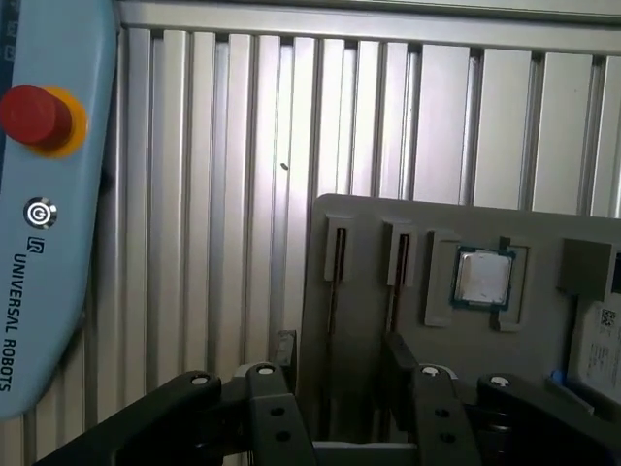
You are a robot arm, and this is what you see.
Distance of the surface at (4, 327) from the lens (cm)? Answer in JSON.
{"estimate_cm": 21.2}

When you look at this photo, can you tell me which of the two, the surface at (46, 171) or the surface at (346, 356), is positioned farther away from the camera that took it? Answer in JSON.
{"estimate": "surface at (346, 356)"}

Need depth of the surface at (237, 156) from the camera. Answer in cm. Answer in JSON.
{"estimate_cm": 24.0}

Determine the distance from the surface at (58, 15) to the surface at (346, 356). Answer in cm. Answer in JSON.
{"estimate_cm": 25.1}

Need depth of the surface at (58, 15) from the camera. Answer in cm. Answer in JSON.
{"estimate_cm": 20.0}

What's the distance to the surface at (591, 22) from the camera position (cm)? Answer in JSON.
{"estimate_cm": 24.0}

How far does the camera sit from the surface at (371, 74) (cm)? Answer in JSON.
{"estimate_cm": 23.8}

